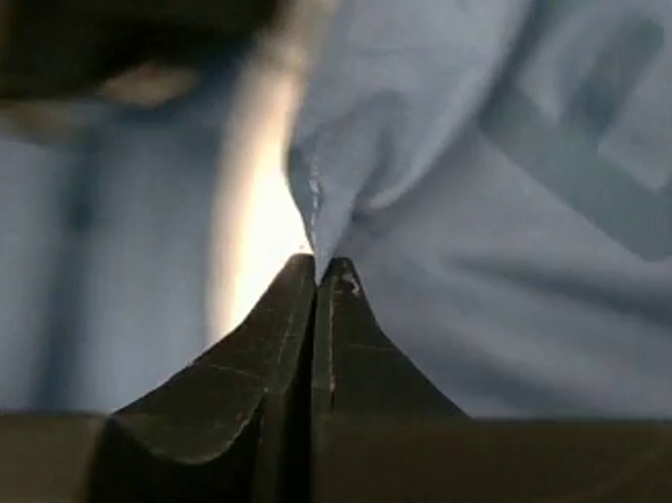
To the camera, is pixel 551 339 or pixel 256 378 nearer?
pixel 256 378

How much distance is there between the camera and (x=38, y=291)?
0.788 ft

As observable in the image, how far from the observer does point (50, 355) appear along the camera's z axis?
0.238 meters

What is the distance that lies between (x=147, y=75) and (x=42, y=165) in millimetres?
70

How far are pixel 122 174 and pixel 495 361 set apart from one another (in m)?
0.118

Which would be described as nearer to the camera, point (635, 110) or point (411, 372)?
point (411, 372)

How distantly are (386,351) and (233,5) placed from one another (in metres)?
0.115

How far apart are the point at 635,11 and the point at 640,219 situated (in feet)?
0.156

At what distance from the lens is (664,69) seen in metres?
0.178

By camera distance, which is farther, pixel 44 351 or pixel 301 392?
pixel 44 351

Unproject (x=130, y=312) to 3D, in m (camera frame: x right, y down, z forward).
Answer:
(-0.058, 0.017, 0.232)

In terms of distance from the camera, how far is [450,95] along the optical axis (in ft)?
0.615

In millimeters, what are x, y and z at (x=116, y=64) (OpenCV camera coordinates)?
(-48, -41, 175)

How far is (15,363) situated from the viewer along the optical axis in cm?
23.9

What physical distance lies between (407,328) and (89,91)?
0.088 meters

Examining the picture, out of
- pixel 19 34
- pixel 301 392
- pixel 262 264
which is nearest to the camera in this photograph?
pixel 301 392

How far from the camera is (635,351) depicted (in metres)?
0.182

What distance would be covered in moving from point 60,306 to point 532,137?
5.60 inches

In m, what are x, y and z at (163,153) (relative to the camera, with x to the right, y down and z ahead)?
(-0.048, -0.028, 0.228)

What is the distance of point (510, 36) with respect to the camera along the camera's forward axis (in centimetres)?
18.4

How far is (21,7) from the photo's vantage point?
0.469ft

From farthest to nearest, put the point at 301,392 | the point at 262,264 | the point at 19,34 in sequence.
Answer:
the point at 262,264, the point at 19,34, the point at 301,392

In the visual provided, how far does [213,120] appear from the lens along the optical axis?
0.221 meters
